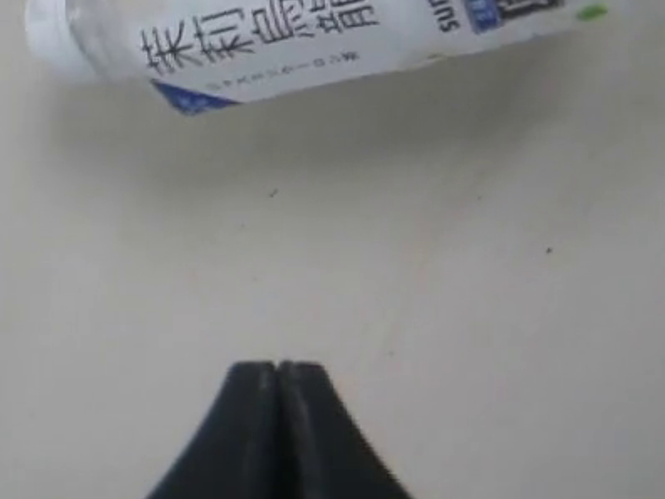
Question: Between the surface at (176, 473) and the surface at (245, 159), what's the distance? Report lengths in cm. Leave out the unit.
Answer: 19.9

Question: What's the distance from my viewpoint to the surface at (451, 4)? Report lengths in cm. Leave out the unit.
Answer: 18.2

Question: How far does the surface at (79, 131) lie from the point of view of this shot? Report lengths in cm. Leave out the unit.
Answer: 29.1

